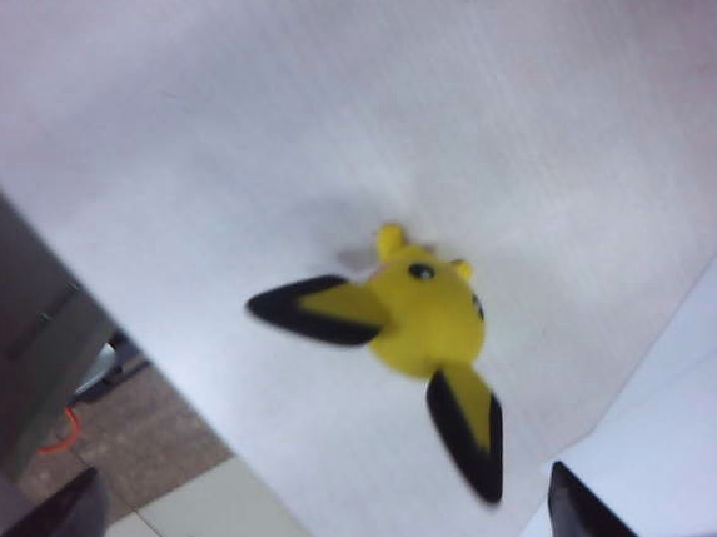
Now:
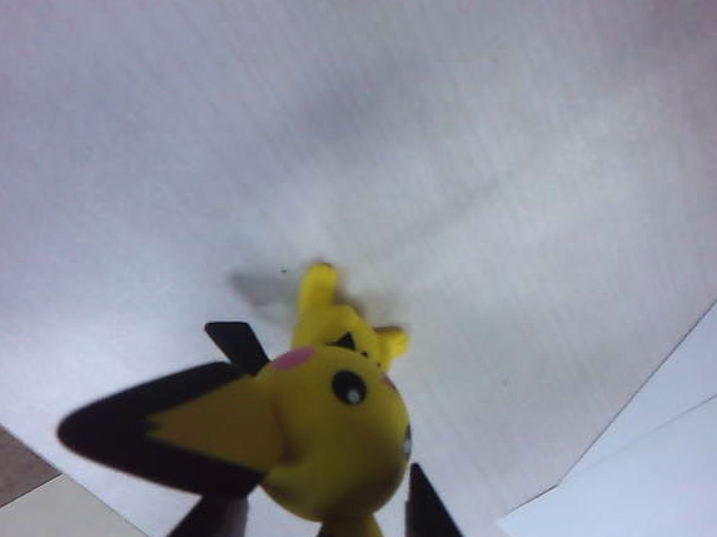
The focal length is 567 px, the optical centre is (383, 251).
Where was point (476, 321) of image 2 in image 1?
[519, 276]
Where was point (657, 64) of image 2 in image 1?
[646, 74]
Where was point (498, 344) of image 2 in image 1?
[537, 297]
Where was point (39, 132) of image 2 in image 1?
[216, 126]
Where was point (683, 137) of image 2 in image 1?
[671, 128]
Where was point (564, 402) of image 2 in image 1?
[594, 351]
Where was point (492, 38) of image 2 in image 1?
[526, 57]
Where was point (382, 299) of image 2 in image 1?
[446, 257]
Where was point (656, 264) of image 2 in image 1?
[660, 230]
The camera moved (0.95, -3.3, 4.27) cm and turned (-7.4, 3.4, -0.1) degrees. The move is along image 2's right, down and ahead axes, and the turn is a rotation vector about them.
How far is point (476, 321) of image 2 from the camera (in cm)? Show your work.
Match in image 1: (519, 276)
Lens distortion: small
Corrected for the turn = (519, 276) rotated by (7.4, -3.4, 0.1) degrees = (484, 203)
Disparity in y = 203 - 321 = -118 px
Pixels from centre = 203 - 251 = -48 px
Depth = (focal length * move down - pixels from centre * move ahead) / disparity = (567 * (-3.3) - (-48) * 4.27) / (-118) = (-1871.1 - (-204.96)) / (-118) = -1666.14 / (-118) = 14.1 cm
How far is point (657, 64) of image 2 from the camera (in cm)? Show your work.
Match in image 1: (646, 74)
Lens distortion: small
Corrected for the turn = (646, 74) rotated by (7.4, -3.4, 0.1) degrees = (618, -4)
Disparity in y = -4 - 64 = -68 px
Pixels from centre = -4 - 251 = -255 px
Depth = (focal length * move down - pixels from centre * move ahead) / disparity = (567 * (-3.3) - (-255) * 4.27) / (-68) = (-1871.1 - (-1088.85)) / (-68) = -782.25 / (-68) = 11.5 cm
